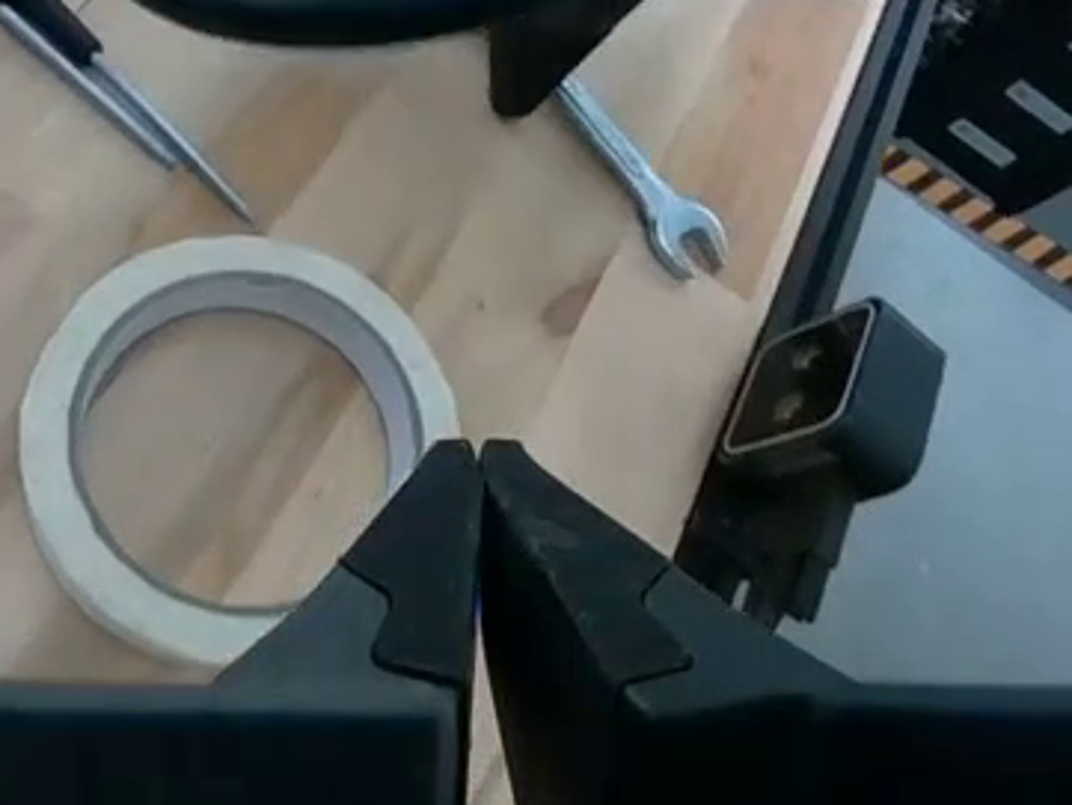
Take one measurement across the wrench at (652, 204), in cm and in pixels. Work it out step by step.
True size ~ 6.5 cm
Endpoints: (575, 126), (717, 269)
Size in pixels = sqrt((717 - 575)**2 + (269 - 126)**2) = 202 px
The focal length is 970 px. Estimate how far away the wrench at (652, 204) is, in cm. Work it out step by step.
Distance = focal length * true size / size in pixels = 970 * 6.5 / 202 = 31.2 cm
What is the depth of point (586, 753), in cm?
6.5
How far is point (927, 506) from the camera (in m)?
1.327
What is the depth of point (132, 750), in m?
0.035
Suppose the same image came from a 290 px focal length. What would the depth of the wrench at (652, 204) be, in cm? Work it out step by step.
Distance = focal length * true size / size in pixels = 290 * 6.5 / 202 = 9.3 cm
